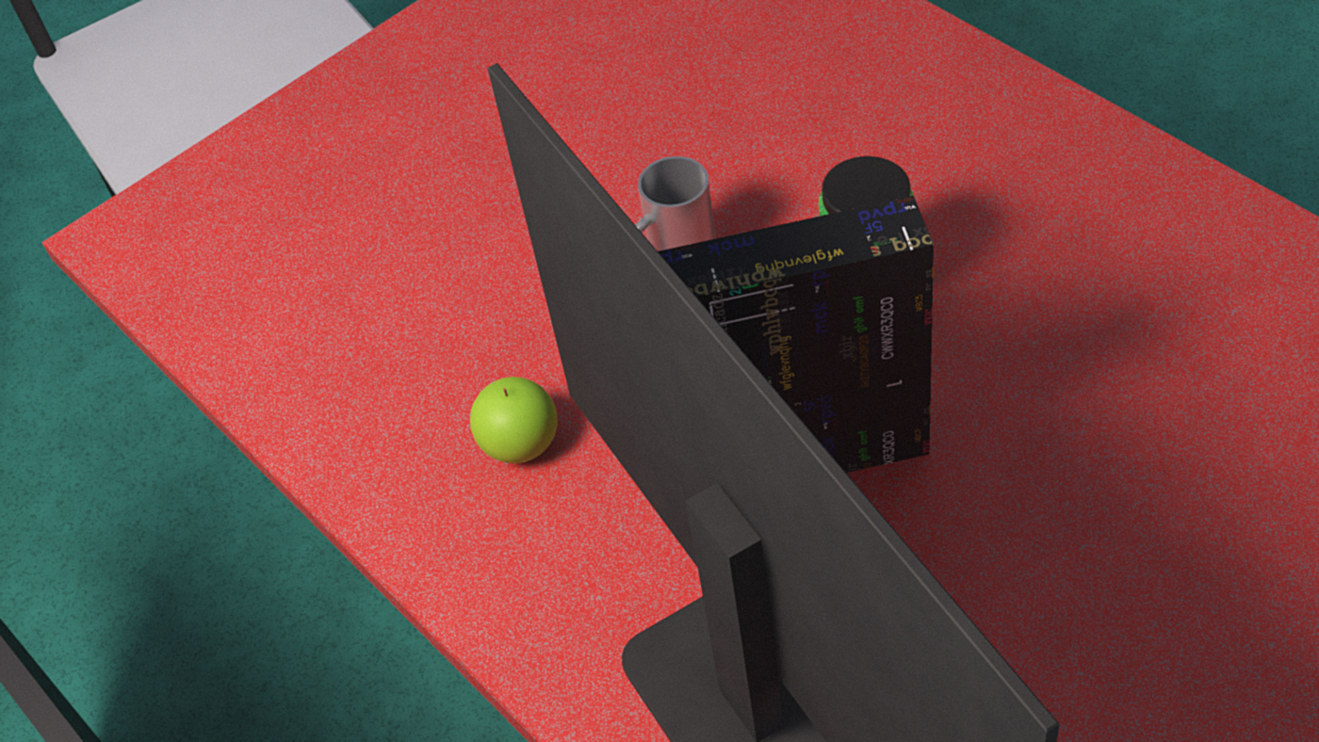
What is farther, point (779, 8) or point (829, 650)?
point (779, 8)

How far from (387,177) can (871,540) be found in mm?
991

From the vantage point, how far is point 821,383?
1378 mm

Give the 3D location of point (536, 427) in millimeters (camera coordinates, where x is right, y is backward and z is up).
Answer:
(-107, -1484, -49)

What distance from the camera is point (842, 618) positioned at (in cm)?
104.2

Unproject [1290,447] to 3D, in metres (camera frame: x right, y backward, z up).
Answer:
(0.536, -1.448, -0.065)

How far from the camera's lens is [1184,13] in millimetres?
2984

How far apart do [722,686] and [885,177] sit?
1.581ft

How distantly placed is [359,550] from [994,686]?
2.510ft

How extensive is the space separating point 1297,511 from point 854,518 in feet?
2.098

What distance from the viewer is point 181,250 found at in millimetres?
1746

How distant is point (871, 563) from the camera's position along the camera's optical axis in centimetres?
94.1

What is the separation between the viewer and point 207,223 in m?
1.766

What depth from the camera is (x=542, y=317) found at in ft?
5.359

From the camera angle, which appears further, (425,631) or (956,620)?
(425,631)

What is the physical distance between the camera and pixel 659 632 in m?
1.394

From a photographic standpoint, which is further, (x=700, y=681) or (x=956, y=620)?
(x=700, y=681)
